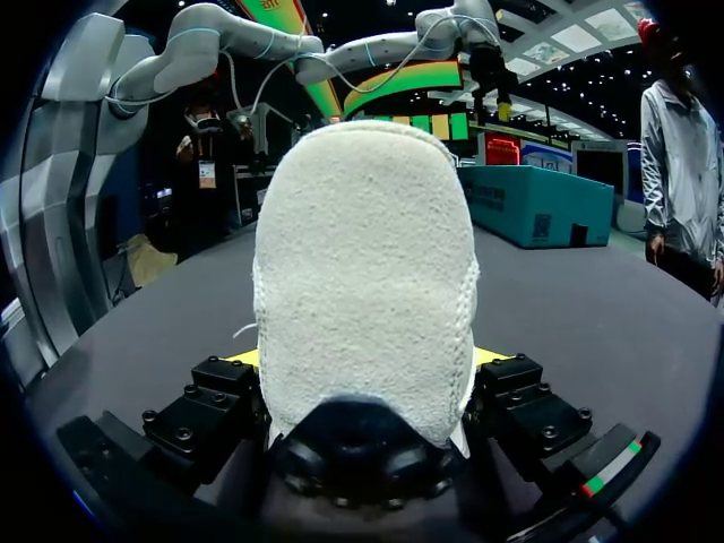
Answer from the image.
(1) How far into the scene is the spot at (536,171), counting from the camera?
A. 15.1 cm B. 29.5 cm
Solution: B
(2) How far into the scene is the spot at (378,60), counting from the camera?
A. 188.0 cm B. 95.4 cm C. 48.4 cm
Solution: C
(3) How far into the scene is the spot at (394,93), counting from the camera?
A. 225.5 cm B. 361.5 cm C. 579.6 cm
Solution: C
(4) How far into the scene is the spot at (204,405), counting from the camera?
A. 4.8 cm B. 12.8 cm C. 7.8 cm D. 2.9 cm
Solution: A
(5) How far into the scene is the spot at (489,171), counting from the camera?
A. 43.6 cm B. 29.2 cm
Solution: A
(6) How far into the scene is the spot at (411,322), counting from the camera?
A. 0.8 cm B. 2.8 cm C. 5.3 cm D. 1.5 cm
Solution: C
